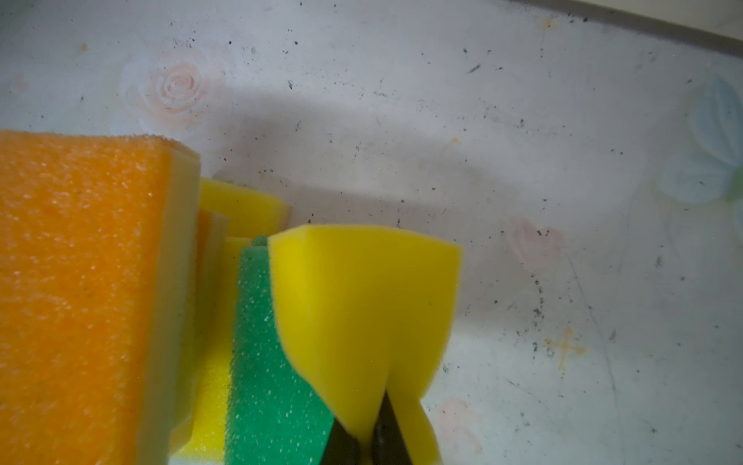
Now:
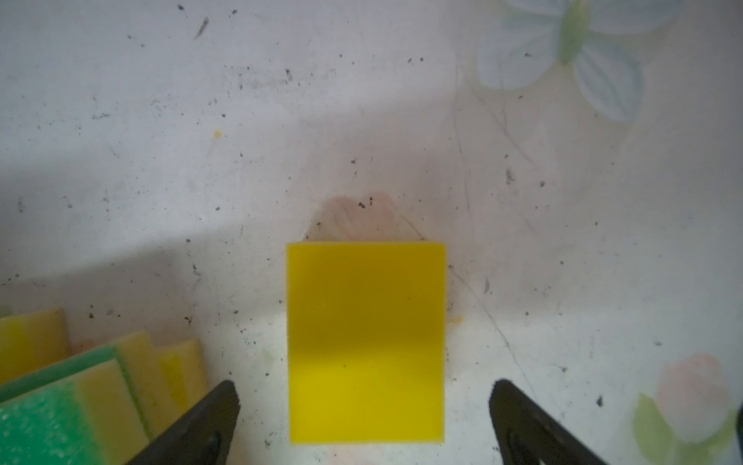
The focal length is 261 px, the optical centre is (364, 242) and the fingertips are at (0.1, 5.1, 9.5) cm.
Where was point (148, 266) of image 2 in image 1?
[366, 205]
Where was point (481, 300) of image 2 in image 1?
[604, 343]
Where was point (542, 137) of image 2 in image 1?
[694, 244]
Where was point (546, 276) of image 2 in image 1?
[663, 349]
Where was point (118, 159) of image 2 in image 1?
[379, 126]
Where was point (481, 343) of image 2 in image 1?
[593, 377]
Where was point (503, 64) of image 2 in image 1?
[681, 181]
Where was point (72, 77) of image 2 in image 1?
[373, 61]
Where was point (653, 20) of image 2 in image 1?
out of view
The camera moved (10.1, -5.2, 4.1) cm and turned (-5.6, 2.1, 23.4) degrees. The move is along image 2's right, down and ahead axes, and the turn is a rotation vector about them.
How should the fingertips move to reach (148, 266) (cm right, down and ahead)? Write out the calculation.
Match in image 1: (366, 205)
Lens distortion: small
With the camera's turn undone = (366, 205) rotated by (5.6, -2.1, -23.4) degrees = (336, 183)
Shift in x = 336 - 148 = 188 px
Pixels from centre = 336 - 364 = -28 px
Depth = (focal length × move right - pixels from centre × move ahead) / shift = (261 × 10.1 - (-28) × 4.1) / 188 = (2636.1 - (-114.8)) / 188 = 2750.9 / 188 = 14.6 cm
Right of the camera ≈ -12.2 cm
Down from the camera ≈ 1.2 cm
From the fingertips = (right, down, depth) - fingertips = (-12.2, 1.2, 14.6) - (0.1, 5.1, 9.5) = (-12.3, -3.9, 5.1) cm
Between the fingers? no
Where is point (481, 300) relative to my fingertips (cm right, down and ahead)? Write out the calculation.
Match in image 1: (604, 343)
Lens distortion: small
With the camera's turn undone = (604, 343) rotated by (5.6, -2.1, -23.4) degrees = (598, 217)
Shift in x = 598 - 481 = 117 px
Pixels from centre = 598 - 364 = 234 px
Depth = (focal length × move right - pixels from centre × move ahead) / shift = (261 × 10.1 - 234 × 4.1) / 117 = (2636.1 - 959.4) / 117 = 1676.7 / 117 = 14.3 cm
Right of the camera ≈ 6.4 cm
Down from the camera ≈ 3.0 cm
From the fingertips = (right, down, depth) - fingertips = (6.4, 3.0, 14.3) - (0.1, 5.1, 9.5) = (6.3, -2.1, 4.8) cm
Between the fingers? no
